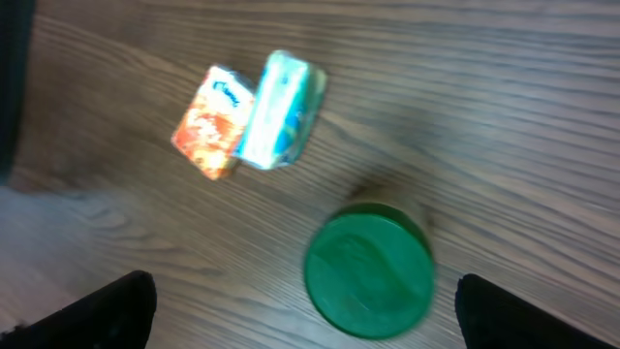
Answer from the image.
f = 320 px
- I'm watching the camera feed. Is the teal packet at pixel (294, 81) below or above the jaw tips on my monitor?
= above
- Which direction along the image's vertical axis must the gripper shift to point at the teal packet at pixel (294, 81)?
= up
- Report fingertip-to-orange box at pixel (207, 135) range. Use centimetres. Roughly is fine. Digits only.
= 18
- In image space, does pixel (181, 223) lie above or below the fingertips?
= above
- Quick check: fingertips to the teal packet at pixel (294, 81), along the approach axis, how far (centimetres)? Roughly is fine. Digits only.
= 13
